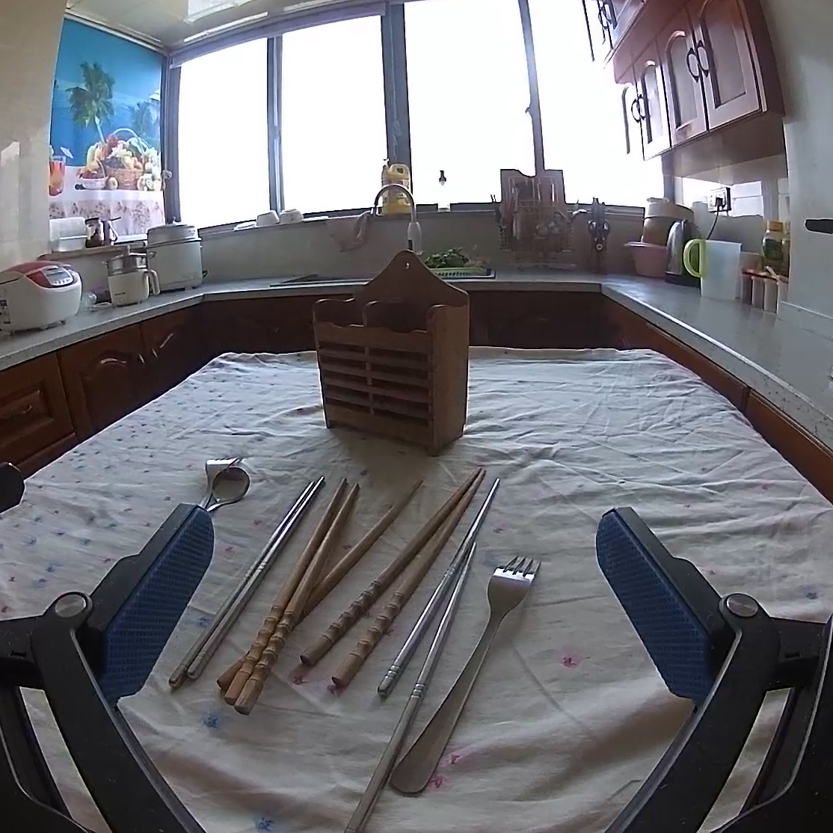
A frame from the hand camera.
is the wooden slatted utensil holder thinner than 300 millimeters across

yes

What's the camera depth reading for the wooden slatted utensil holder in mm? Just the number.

422

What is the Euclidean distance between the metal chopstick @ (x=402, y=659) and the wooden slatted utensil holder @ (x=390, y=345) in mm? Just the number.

280

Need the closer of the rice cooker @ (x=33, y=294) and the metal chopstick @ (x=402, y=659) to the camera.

metal chopstick

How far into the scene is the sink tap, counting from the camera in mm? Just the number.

1814

